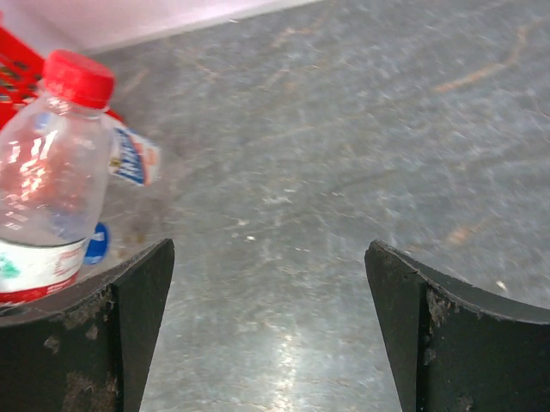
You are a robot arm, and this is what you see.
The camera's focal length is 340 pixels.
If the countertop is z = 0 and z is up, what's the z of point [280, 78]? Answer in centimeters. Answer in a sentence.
Point [280, 78] is 0.0 centimetres above the countertop.

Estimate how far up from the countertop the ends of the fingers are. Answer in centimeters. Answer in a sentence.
To bring its tips level with the countertop, the hand must descend 23.7 centimetres.

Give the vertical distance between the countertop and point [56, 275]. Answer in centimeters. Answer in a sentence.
Measured up from the countertop, point [56, 275] is at 22.9 centimetres.

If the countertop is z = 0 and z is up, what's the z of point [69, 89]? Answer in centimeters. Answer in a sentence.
Measured up from the countertop, point [69, 89] is at 27.6 centimetres.

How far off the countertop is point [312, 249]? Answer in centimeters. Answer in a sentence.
Measured up from the countertop, point [312, 249] is at 0.0 centimetres.

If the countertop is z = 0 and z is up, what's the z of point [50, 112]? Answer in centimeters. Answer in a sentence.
Point [50, 112] is 27.3 centimetres above the countertop.

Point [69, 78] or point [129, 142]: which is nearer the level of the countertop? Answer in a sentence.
The one that's lower is point [129, 142].

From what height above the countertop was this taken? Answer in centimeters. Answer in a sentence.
The camera is 37.3 centimetres above the countertop.

